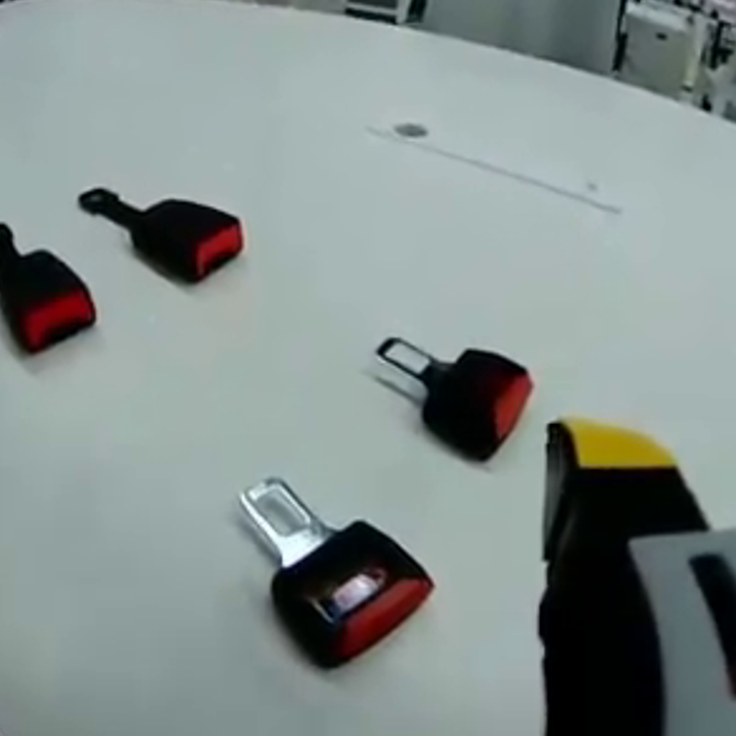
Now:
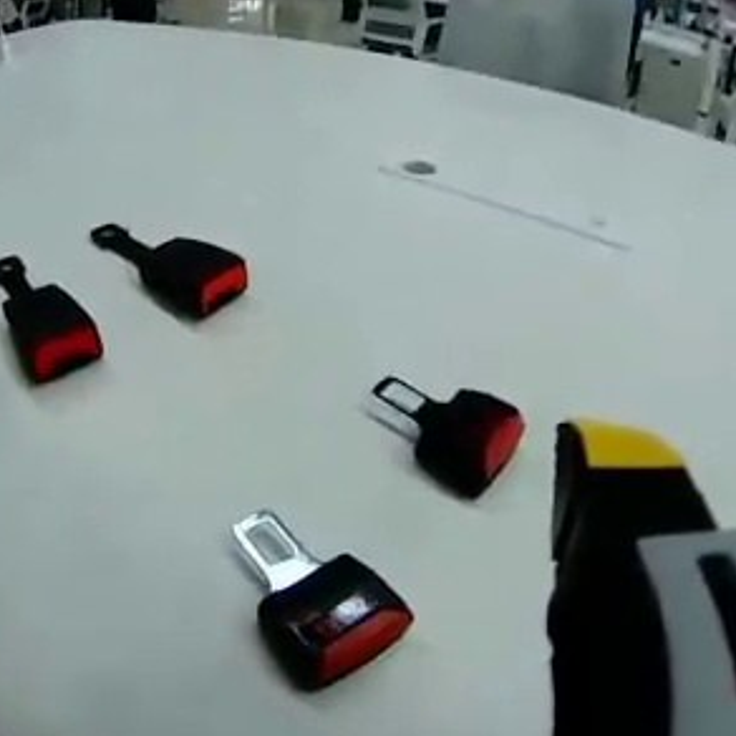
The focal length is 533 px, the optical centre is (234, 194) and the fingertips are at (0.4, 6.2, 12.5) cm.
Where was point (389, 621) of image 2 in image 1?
[409, 590]
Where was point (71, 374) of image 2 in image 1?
[64, 341]
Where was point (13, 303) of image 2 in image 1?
[2, 271]
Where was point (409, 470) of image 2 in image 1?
[417, 432]
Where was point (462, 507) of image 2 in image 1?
[472, 470]
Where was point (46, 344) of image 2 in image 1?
[37, 311]
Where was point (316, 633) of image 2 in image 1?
[336, 607]
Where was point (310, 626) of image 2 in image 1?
[329, 599]
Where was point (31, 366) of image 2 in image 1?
[22, 335]
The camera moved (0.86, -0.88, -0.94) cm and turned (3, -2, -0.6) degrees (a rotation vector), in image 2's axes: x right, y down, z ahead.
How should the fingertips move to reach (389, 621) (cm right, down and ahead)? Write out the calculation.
Same point in image 1: (409, 590)
Lens distortion: significant, but it mostly cancels in the depth
With the camera's turn undone = (409, 590) rotated by (-3, 2, 0.6) degrees = (433, 643)
Parallax in x = 433 − 389 = 44 px
Pixels from centre = 433 − 234 = 199 px
Depth = (focal length × move right − pixels from centre × move ahead) / parallax = (533 × 0.86 − 199 × (-0.94)) / 44 = (458.38 − (-187.06)) / 44 = 645.44 / 44 = 14.7 cm
Right of the camera ≈ 5.9 cm
Down from the camera ≈ 16.2 cm
Offset = (right, down, depth) − fingertips = (5.9, 16.2, 14.7) − (0.4, 6.2, 12.5) = (5.5, 10.0, 2.2) cm
Would closing now pinch that exact spot? no
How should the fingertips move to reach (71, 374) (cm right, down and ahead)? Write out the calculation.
Same point in image 1: (64, 341)
Lens distortion: too large to triangulate
Estimated depth ≈ 30.7 cm
Right of the camera ≈ -10.1 cm
Down from the camera ≈ 11.2 cm
Offset = (right, down, depth) − fingertips = (-10.1, 11.2, 30.7) − (0.4, 6.2, 12.5) = (-10.5, 5.0, 18.2) cm
Would closing now pinch that exact spot? no
